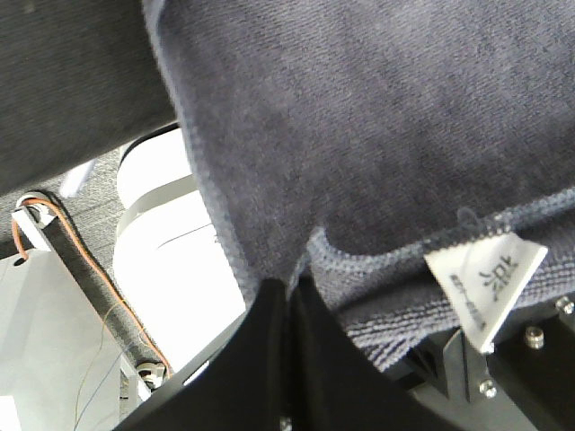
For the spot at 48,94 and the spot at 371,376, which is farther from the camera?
the spot at 48,94
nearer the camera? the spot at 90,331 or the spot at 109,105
the spot at 109,105
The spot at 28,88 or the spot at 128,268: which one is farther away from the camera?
the spot at 128,268
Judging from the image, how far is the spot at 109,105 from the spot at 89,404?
909 mm
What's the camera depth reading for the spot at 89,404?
888 mm
